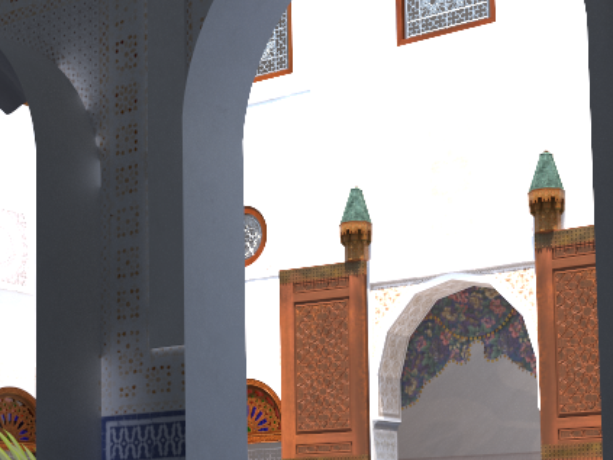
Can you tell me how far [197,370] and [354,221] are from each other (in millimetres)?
5548

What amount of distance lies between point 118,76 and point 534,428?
734 cm

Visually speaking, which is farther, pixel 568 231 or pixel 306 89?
pixel 306 89

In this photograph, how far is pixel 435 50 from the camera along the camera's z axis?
746cm

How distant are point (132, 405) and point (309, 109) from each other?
5.89 meters

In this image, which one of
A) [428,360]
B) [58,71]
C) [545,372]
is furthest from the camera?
[428,360]

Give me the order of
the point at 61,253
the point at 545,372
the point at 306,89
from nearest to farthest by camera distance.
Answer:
the point at 61,253, the point at 545,372, the point at 306,89

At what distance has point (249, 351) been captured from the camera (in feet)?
25.7

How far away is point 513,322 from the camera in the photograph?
7.16m

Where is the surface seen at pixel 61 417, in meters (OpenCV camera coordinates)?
(-0.40, 0.31, 2.08)

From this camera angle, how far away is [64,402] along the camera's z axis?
209 centimetres

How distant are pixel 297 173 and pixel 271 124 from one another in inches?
15.5

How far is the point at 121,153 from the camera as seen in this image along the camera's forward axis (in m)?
2.24

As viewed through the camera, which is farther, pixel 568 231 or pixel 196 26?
pixel 568 231

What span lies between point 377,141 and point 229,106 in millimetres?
5555

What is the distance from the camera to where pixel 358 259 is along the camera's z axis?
741cm

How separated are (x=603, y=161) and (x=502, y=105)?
5.62m

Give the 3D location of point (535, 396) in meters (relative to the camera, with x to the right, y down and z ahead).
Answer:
(1.68, 1.21, 9.17)

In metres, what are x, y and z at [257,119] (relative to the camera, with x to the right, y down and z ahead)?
(-0.30, -0.67, 8.14)

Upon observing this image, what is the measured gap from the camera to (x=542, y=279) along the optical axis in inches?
265

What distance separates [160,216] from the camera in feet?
7.05

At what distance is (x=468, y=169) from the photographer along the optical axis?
7.18m

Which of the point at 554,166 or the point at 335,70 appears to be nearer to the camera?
the point at 554,166
